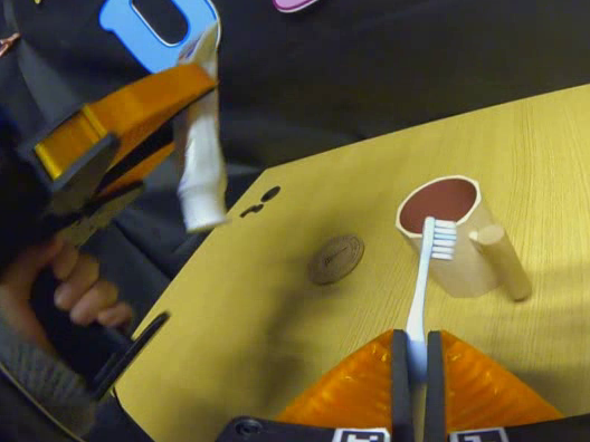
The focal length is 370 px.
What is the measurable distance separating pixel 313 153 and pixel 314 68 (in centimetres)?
27.3

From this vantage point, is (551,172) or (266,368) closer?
(551,172)

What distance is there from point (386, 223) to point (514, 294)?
0.809 feet

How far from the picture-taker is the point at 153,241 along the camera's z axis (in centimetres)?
108.3

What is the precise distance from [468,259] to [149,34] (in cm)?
75.4

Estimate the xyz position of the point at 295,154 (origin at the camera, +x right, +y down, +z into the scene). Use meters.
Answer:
(-0.002, -0.177, 0.847)

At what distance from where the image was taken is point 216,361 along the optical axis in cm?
48.7

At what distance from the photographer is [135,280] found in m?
1.095

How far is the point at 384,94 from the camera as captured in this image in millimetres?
581

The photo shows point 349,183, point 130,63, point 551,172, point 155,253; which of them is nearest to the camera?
point 551,172

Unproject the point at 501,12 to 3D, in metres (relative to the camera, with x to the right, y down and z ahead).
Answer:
(0.270, -0.336, 0.364)

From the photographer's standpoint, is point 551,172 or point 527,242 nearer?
point 527,242

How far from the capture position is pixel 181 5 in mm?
548

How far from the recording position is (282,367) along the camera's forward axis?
15.23 inches

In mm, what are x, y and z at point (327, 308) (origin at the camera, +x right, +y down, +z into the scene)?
(34, 117, 413)

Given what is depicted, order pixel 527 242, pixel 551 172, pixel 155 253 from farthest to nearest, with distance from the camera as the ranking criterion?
pixel 155 253
pixel 551 172
pixel 527 242

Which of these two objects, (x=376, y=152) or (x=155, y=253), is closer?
(x=376, y=152)

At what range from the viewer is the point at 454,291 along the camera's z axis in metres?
0.298

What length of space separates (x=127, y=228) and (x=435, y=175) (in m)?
0.929

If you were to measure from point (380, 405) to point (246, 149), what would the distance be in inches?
32.42

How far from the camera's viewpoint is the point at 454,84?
19.98 inches

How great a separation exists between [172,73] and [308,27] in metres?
0.448

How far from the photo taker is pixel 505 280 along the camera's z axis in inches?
9.14
